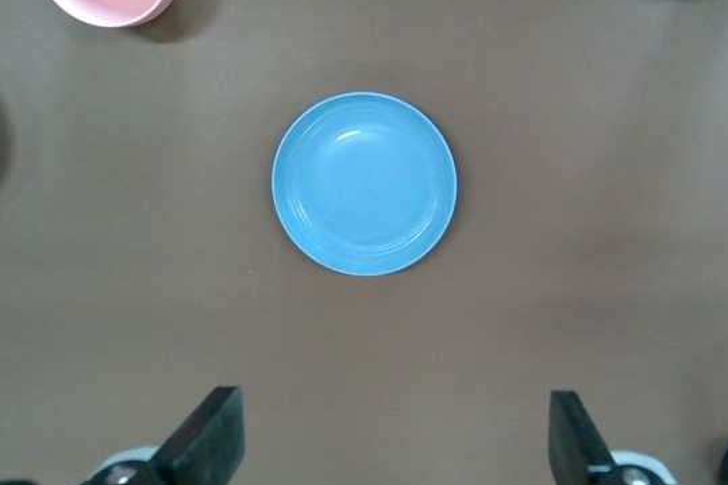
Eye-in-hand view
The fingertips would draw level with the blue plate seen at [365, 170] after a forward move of 16.6 inches.
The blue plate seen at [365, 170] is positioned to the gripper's left.
